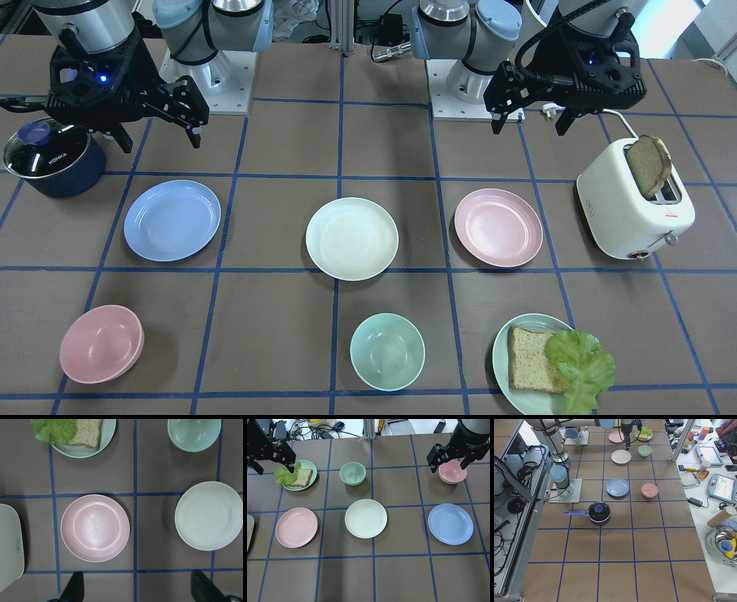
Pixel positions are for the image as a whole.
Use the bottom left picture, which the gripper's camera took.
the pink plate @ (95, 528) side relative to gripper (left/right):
Left
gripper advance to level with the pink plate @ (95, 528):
37.7 cm
